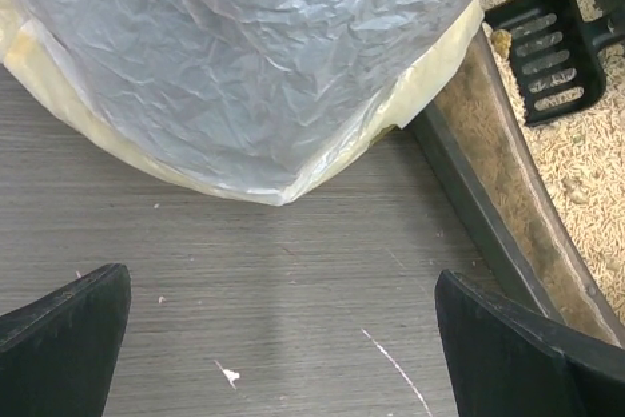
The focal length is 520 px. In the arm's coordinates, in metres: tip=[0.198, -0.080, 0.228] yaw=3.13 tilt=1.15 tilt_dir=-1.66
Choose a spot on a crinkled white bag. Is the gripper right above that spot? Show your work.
Crinkled white bag: at (230, 42)
Going straight down, the gripper lands at: (230, 325)
Offset right in the picture ≈ -0.016 m
Offset up in the picture ≈ 0.088 m
Picture right, in the arm's axes = (cos(yaw), sin(yaw)) = (cos(3.13), sin(3.13)) = (-1.000, 0.012)
Picture up, in the arm's axes = (-sin(yaw), cos(yaw)) = (-0.012, -1.000)
Move = offset right · picture right + offset up · picture up = -0.016 · (-1.000, 0.012) + 0.088 · (-0.012, -1.000) = (0.015, -0.088) m
Goal = tip + move = (0.198, -0.080) + (0.015, -0.088) = (0.213, -0.168) m
Length of the move = √(0.015² + (-0.088)²) = 0.089 m
Lined up (within 0.02 m)? 0.089 ≥ 0.02, so no
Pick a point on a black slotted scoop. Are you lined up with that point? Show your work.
Black slotted scoop: at (557, 48)
Going straight down, the gripper lands at: (230, 325)
Offset right in the picture ≈ 0.245 m
Offset up in the picture ≈ 0.213 m
Picture right, in the arm's axes = (cos(yaw), sin(yaw)) = (cos(3.13), sin(3.13)) = (-1.000, 0.012)
Picture up, in the arm's axes = (-sin(yaw), cos(yaw)) = (-0.012, -1.000)
Move = offset right · picture right + offset up · picture up = 0.245 · (-1.000, 0.012) + 0.213 · (-0.012, -1.000) = (-0.248, -0.210) m
Goal = tip + move = (0.198, -0.080) + (-0.248, -0.210) = (-0.050, -0.290) m
Length of the move = √((-0.248)² + (-0.210)²) = 0.325 m
Lined up (within 0.02 m)? 0.325 ≥ 0.02, so no
